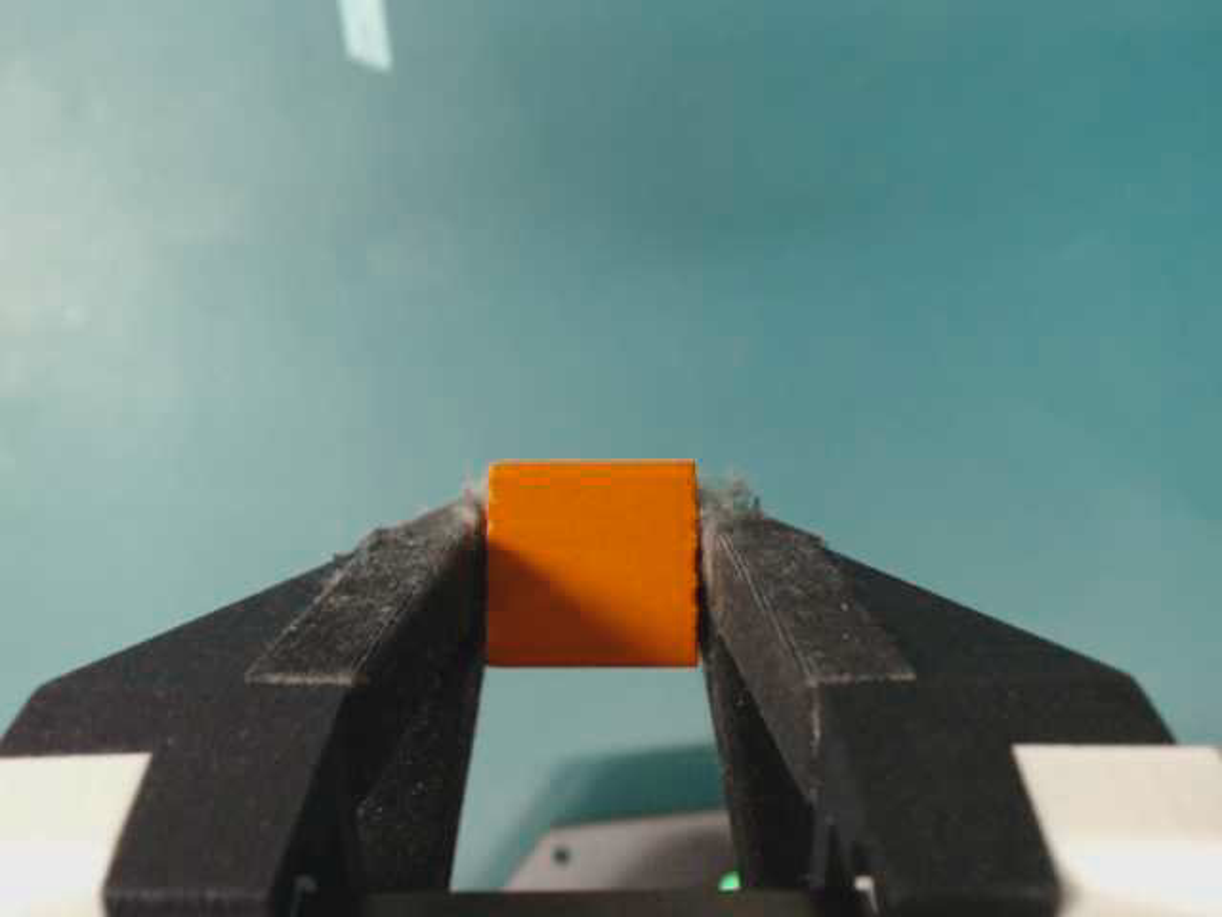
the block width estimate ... 23mm
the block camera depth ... 137mm
